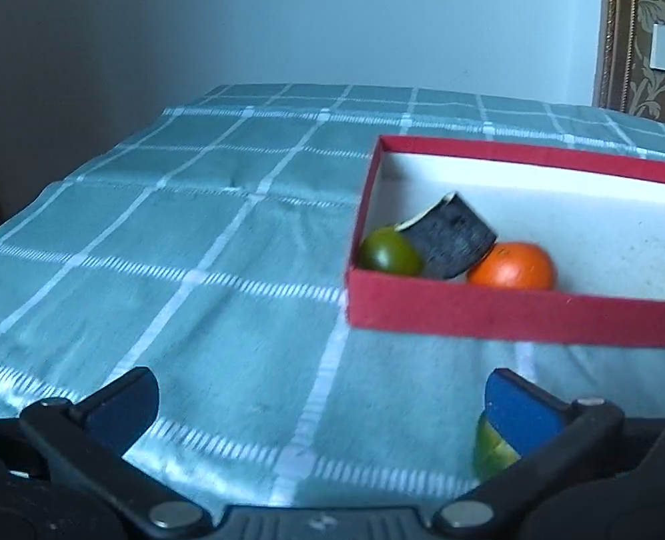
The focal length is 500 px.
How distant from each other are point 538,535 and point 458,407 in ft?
0.48

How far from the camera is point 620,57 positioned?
74.2cm

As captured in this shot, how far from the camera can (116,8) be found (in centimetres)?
73.2

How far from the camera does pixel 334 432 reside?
0.19 metres

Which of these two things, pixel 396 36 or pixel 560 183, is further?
pixel 396 36

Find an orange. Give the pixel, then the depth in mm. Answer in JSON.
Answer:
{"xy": [512, 266], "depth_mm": 215}

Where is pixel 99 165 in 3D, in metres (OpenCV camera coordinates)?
(-0.222, -0.099, 0.432)

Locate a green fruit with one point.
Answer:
(494, 446)

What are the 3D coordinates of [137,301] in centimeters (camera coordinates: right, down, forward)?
(-10.7, 1.8, 25.9)

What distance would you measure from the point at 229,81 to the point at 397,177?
567mm

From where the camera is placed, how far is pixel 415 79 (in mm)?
839

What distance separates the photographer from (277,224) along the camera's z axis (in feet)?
1.08

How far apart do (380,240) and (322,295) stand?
0.04m

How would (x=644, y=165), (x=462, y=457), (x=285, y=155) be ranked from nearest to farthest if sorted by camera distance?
(x=462, y=457) < (x=644, y=165) < (x=285, y=155)

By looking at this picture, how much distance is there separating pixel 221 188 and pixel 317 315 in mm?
171

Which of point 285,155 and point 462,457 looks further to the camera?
point 285,155

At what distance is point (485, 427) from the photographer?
0.16m

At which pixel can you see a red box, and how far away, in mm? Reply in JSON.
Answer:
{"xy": [571, 319], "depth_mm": 211}

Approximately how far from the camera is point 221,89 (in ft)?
2.26

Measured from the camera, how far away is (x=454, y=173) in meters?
0.37
